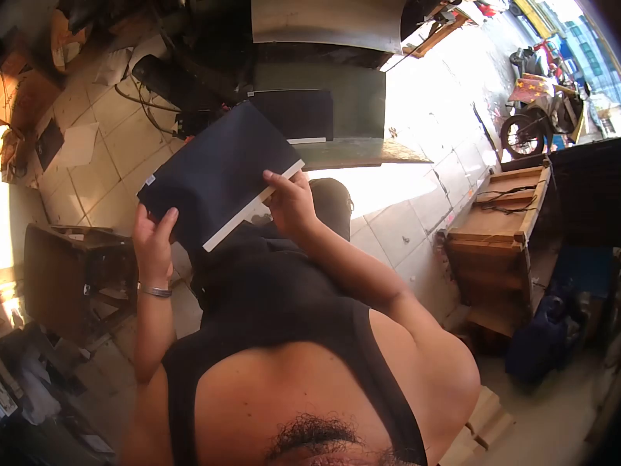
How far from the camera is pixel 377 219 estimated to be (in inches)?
46.05

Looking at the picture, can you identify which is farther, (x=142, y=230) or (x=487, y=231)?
(x=487, y=231)

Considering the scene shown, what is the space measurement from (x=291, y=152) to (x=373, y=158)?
0.898ft

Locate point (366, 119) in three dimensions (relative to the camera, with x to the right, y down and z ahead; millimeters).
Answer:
(185, -359, 690)

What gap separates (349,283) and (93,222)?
117.2cm

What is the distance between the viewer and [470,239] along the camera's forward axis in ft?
3.403

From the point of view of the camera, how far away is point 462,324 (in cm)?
128.4

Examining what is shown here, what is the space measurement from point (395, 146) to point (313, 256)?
491 millimetres

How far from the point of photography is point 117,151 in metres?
0.787

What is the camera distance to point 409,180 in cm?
118.4

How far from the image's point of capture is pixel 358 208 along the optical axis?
113.7cm

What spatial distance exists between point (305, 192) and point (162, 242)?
0.238 metres

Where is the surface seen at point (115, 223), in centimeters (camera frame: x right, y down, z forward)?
(-93.1, -4.8, 87.1)

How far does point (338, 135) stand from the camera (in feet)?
2.233

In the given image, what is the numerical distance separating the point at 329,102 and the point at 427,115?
0.946m

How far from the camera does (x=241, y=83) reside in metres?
0.697

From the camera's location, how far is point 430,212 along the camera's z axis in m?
1.239

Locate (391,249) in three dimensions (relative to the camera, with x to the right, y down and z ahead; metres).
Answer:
(0.420, 0.082, 1.189)

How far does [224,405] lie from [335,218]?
516 mm
